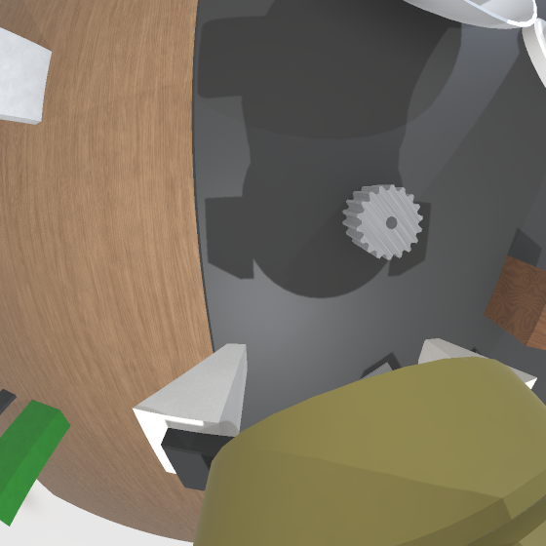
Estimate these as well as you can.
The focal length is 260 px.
Prompt: The spot at [49, 220] nearer to the lens than the cube @ [521, 302]? Return a boolean.
Response: False

Prompt: Depth to the spot at [105, 398], please. I need it in millimetres.
Response: Around 1116 millimeters.

Prompt: Looking at this photo, what's the depth of the gear @ [377, 216]? I need it in millimetres.
Response: Roughly 103 millimeters.

Prompt: how much behind the spot at [220, 239] is the spot at [94, 112]
I need it in millimetres.
Response: 563 millimeters more distance.

